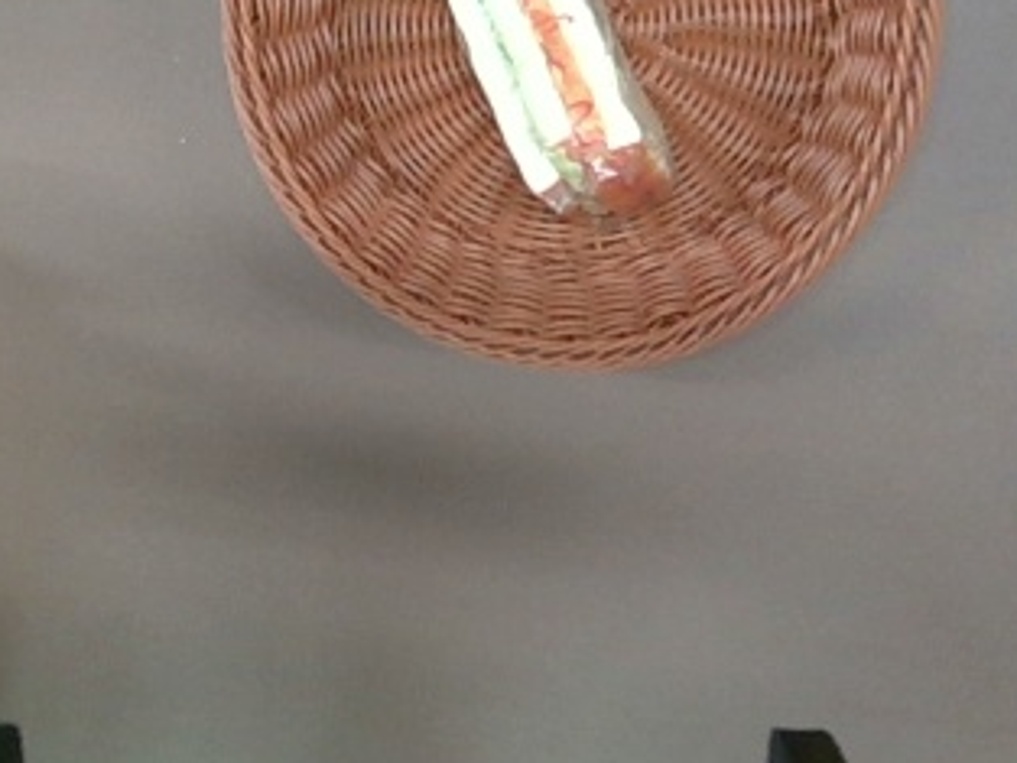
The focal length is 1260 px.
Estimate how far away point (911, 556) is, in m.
0.624
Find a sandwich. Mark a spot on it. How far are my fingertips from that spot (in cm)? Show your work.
Where the fingertips would meet: pixel (406, 748), depth ≈ 16.3 cm
Sandwich: pixel (579, 131), depth ≈ 46.5 cm
Ahead = object depth - fingertip depth = 46.5 - 16.3 = 30.2 cm
Right of the fingertips ≈ 4.2 cm
Down from the fingertips ≈ -13.1 cm
Straight-line distance = √(ahead² + right² + down²) = √(30.2² + 4.2² + (-13.1)²) = 33.2 cm
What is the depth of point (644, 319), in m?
0.564
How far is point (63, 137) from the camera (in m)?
0.614
